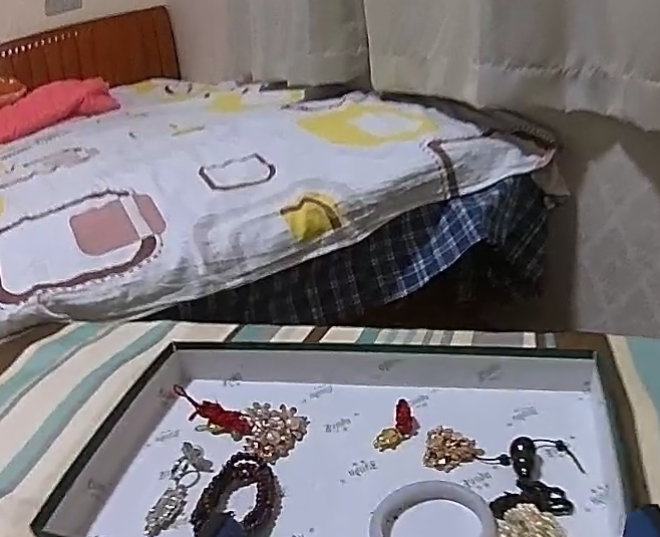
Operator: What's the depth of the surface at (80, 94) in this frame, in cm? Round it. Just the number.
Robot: 210
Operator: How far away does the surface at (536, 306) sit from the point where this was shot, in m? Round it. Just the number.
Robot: 1.19
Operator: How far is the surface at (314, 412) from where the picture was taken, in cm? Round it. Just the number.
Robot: 43
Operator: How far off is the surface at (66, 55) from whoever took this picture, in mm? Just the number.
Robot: 2442
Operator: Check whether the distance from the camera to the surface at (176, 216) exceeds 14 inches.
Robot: yep
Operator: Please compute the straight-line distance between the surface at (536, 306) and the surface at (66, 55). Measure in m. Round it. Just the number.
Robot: 2.28
